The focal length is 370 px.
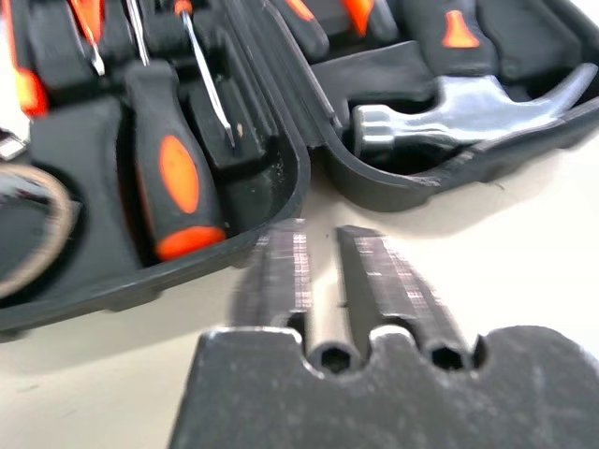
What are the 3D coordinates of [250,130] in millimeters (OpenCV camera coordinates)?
(-17, -35, 147)

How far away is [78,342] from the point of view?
0.130 m

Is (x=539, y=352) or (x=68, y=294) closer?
(x=539, y=352)

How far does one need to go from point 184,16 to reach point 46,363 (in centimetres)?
14.9

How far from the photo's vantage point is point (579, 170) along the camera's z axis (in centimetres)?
16.1

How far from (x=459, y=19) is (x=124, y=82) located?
14.4cm

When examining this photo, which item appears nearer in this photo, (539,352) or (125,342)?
(539,352)

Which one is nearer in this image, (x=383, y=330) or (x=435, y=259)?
(x=383, y=330)

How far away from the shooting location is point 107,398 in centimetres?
12.2

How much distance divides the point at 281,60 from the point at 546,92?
0.116 m

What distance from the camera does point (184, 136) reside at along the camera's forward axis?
13.7 cm

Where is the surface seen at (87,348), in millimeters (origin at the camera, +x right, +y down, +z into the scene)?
(-72, 45, 129)

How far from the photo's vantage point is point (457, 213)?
15.1cm

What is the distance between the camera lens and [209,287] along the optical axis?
13.9cm

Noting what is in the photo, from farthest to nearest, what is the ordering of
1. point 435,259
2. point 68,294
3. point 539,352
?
point 435,259 > point 68,294 > point 539,352

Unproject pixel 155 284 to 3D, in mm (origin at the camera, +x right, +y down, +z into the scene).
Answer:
(-42, 20, 114)

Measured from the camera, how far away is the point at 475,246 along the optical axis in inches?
5.68

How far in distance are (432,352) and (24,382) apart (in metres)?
0.135

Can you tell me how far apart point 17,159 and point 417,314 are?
0.155 metres

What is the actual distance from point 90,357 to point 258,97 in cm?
11.4

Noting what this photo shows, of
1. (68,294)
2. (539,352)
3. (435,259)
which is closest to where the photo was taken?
(539,352)

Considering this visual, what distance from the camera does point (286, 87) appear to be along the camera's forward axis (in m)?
0.146

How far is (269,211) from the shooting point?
0.139m
